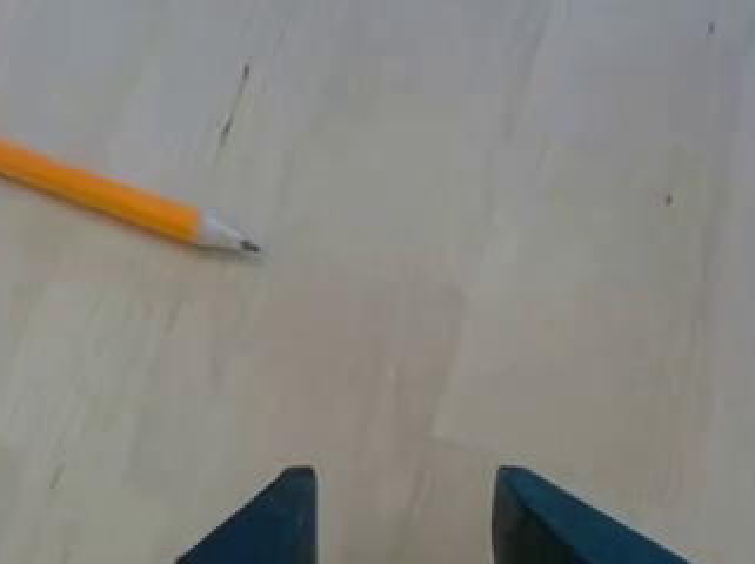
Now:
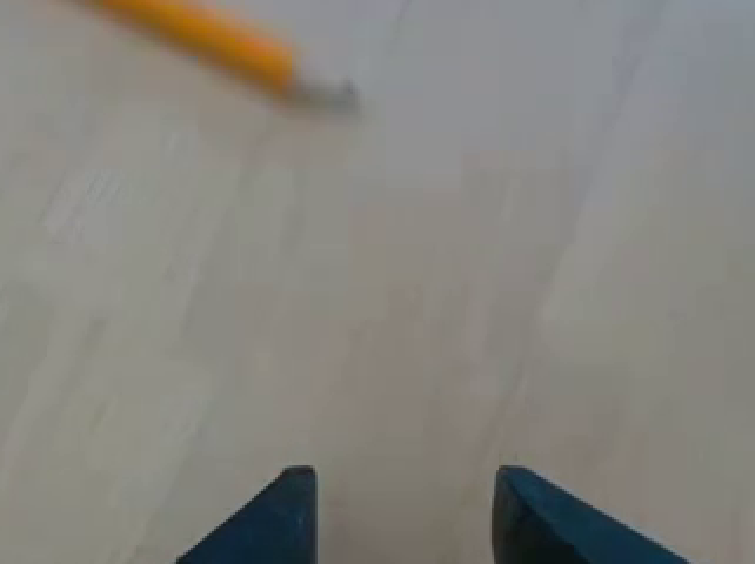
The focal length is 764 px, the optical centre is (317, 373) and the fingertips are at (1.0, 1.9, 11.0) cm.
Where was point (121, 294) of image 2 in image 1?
[73, 446]
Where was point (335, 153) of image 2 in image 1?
[244, 295]
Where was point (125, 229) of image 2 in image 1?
[71, 386]
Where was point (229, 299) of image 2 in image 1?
[166, 438]
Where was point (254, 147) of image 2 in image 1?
[173, 300]
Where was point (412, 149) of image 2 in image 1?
[310, 287]
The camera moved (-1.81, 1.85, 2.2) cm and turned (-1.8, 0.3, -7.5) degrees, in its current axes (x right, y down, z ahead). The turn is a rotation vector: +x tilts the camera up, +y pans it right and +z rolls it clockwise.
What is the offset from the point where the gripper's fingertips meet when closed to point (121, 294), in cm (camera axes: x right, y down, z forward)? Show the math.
Match in image 1: (73, 446)
Lens distortion: small
Corrected for the turn = (73, 446) rotated by (1.8, -0.3, 7.5) degrees = (63, 389)
Disparity in y = 389 - 294 = 95 px
Pixels from centre = 389 - 373 = 16 px
Depth = (focal length * move down - pixels from centre * move ahead) / disparity = (764 * 1.85 - 16 * 2.2) / 95 = (1413.4 - 35.2) / 95 = 1378.2 / 95 = 14.5 cm
Right of the camera = (x - centre x) * depth / focal length = (121 - 317) * 14.5 / 764 = -3.7 cm
Down from the camera = (y - centre y) * depth / focal length = (294 - 373) * 14.5 / 764 = -1.5 cm
Offset = (right, down, depth) - fingertips = (-3.7, -1.5, 14.5) - (1.0, 1.9, 11.0) = (-4.7, -3.4, 3.5) cm
If I closed now, would that point be between the fingertips? no
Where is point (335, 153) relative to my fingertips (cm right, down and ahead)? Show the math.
Match in image 1: (244, 295)
Lens distortion: small
Corrected for the turn = (244, 295) rotated by (1.8, -0.3, 7.5) degrees = (252, 262)
Disparity in y = 262 - 153 = 109 px
Pixels from centre = 262 - 373 = -111 px
Depth = (focal length * move down - pixels from centre * move ahead) / disparity = (764 * 1.85 - (-111) * 2.2) / 109 = (1413.4 - (-244.2)) / 109 = 1657.6 / 109 = 15.2 cm
Right of the camera = (x - centre x) * depth / focal length = (335 - 317) * 15.2 / 764 = 0.4 cm
Down from the camera = (y - centre y) * depth / focal length = (153 - 373) * 15.2 / 764 = -4.4 cm
Offset = (right, down, depth) - fingertips = (0.4, -4.4, 15.2) - (1.0, 1.9, 11.0) = (-0.6, -6.3, 4.2) cm
If I closed now, would that point be between the fingertips? no
